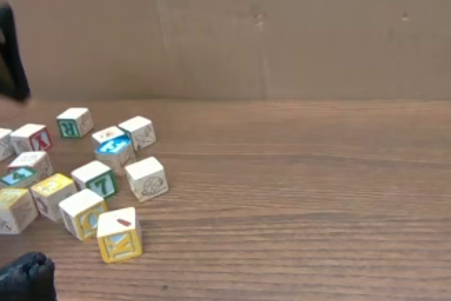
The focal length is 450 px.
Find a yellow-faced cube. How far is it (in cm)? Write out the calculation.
Location: (119, 234)
Edges: (113, 212), (124, 259)
Span in the image = √((124 − 113)² + (259 − 212)²) = 48 px
True span ≈ 4.0 cm
Depth = focal length × true span ÷ span in the image = 450 × 4.0 ÷ 48 = 37.5 cm
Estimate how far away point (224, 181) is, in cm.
46.7
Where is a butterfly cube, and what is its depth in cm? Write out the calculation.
Location: (8, 207)
Edges: (1, 191), (19, 233)
Span in the image = √((19 − 1)² + (233 − 191)²) = 46 px
True span ≈ 4.4 cm
Depth = focal length × true span ÷ span in the image = 450 × 4.4 ÷ 46 = 43.0 cm
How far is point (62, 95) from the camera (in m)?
0.743
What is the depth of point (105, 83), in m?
0.711
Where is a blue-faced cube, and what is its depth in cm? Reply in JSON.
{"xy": [94, 177], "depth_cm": 43.9}
